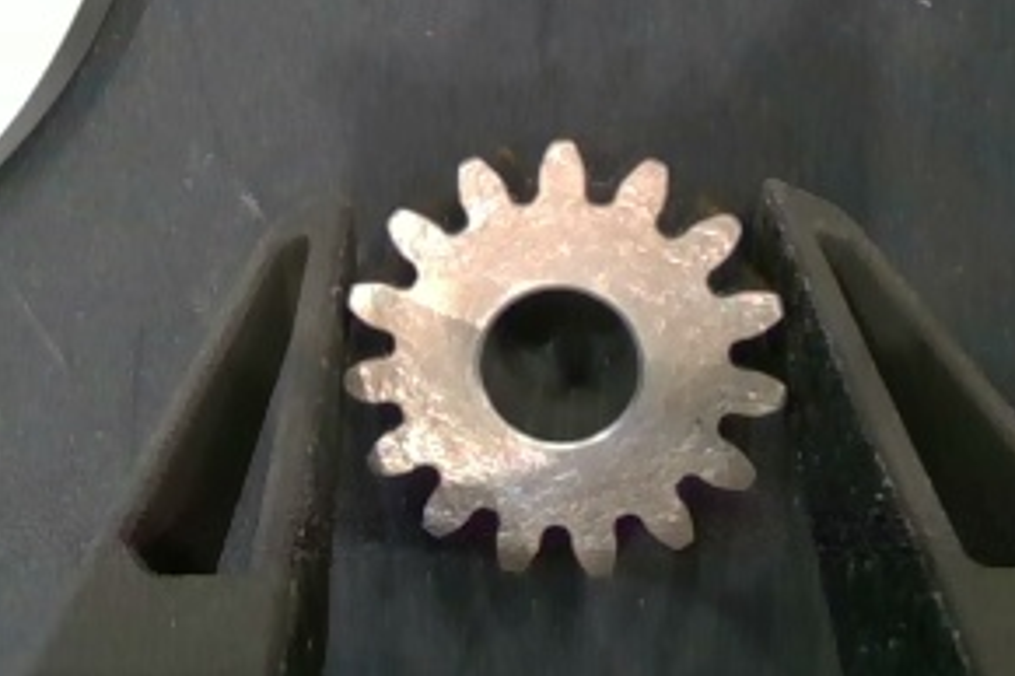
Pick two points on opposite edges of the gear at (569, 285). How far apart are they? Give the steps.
Real size ≈ 3.9 cm
Edges: (559, 525), (575, 147)
Size in the image = √((575 − 559)² + (525 − 147)²) = 378 px
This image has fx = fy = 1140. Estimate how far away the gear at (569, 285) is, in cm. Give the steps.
Distance = focal length × real size / size in the image = 1140 × 3.9 / 378 = 11.8 cm
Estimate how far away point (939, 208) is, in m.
0.124
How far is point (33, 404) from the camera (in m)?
0.145
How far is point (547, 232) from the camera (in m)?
0.115
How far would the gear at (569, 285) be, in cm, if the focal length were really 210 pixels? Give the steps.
Distance = focal length × real size / size in the image = 210 × 3.9 / 378 = 2.2 cm
